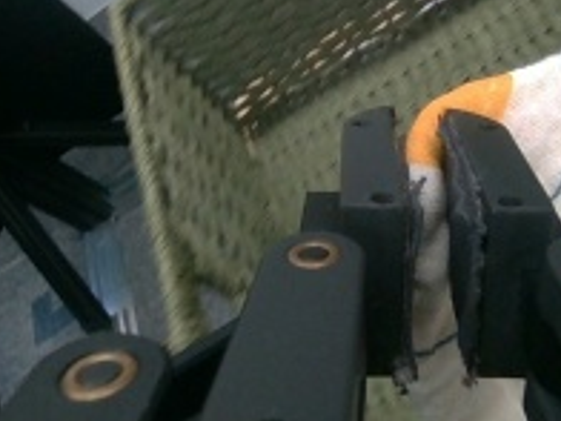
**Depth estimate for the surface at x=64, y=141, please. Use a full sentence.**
The surface at x=64, y=141 has a depth from the camera of 123.1 centimetres.

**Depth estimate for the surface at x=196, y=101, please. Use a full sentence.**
The surface at x=196, y=101 has a depth from the camera of 32.9 centimetres.

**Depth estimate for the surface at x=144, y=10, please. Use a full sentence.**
The surface at x=144, y=10 has a depth from the camera of 30.2 centimetres.

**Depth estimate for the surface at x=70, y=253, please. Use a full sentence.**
The surface at x=70, y=253 has a depth from the camera of 131.6 centimetres.

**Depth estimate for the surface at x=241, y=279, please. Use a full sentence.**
The surface at x=241, y=279 has a depth from the camera of 26.1 centimetres.

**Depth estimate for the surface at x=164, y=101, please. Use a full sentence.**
The surface at x=164, y=101 has a depth from the camera of 28.7 centimetres.

